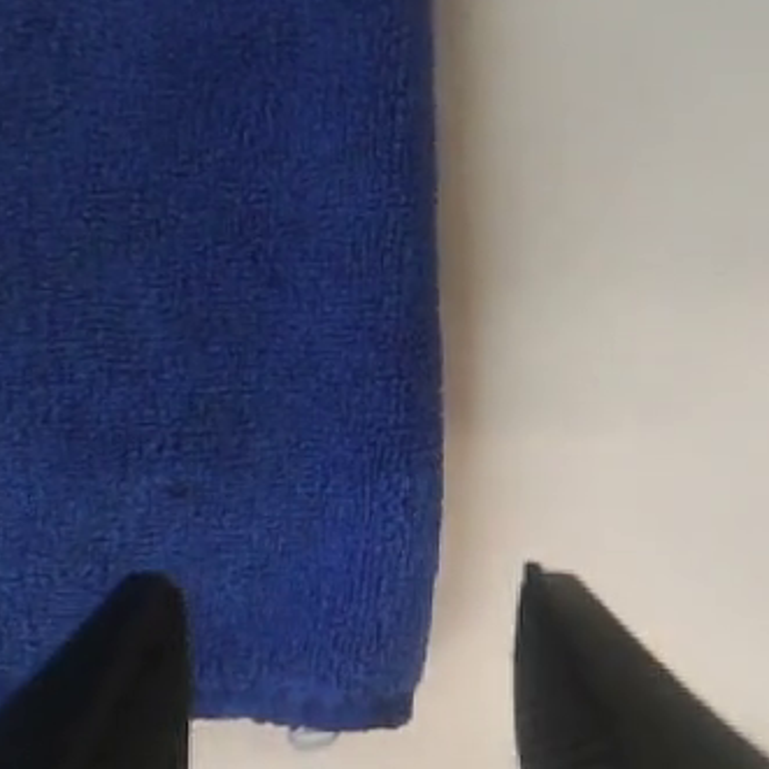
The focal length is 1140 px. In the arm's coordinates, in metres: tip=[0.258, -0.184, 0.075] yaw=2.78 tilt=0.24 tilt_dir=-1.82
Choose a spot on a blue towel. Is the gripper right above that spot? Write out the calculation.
Blue towel: at (17, 268)
Where the gripper would land: (354, 523)
Gap right in the image ≈ -0.051 m
Gap up in the image ≈ 0.038 m
Image right, in the arm's axes = (cos(yaw), sin(yaw)) = (cos(2.78), sin(2.78)) = (-0.935, 0.354)
Image up, in the arm's axes = (-sin(yaw), cos(yaw)) = (-0.354, -0.935)
Move = gap right × image right + gap up × image up = -0.051 × (-0.935, 0.354) + 0.038 × (-0.354, -0.935) = (0.034, -0.054) m
New position = tip + move = (0.258, -0.184) + (0.034, -0.054) = (0.292, -0.238) m
Length of the move = √(0.034² + (-0.054)²) = 0.064 m
Lined up (within 0.02 m)? 0.064 ≥ 0.02, so no
